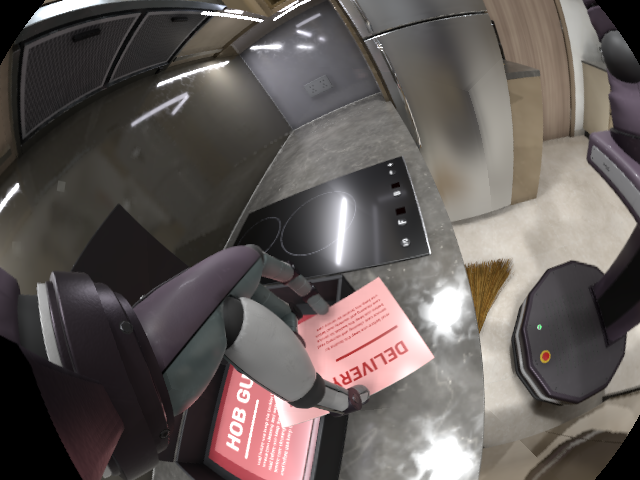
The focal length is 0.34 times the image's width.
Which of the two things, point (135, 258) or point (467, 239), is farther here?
point (467, 239)

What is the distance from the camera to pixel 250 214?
2.296 ft

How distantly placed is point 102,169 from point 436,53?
116.9 centimetres

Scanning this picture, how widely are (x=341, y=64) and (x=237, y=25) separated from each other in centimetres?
59.0

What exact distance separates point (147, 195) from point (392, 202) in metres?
0.588

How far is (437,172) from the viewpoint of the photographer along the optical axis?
3.280 ft

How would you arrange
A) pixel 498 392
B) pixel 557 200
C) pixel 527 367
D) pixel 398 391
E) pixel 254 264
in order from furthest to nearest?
1. pixel 557 200
2. pixel 498 392
3. pixel 527 367
4. pixel 398 391
5. pixel 254 264

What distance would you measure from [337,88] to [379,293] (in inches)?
48.07

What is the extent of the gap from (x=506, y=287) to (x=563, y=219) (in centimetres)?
69.5

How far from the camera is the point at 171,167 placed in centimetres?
51.5

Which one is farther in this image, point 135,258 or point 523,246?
point 523,246

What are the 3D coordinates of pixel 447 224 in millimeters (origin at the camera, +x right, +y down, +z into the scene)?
(202, -25, 307)

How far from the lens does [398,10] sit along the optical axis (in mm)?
462

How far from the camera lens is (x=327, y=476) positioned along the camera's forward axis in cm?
13.3

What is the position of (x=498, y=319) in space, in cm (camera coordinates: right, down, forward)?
(88.0, 39.2, 78.2)

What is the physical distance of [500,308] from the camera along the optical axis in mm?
806

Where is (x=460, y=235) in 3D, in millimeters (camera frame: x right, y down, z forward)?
(890, -29, 1197)

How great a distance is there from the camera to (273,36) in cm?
80.5

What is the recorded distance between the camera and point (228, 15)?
14.97 inches

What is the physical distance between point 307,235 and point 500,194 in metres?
1.259

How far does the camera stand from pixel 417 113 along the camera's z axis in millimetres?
798

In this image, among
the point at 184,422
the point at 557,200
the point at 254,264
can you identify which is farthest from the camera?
the point at 557,200

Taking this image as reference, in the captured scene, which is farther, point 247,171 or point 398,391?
point 247,171
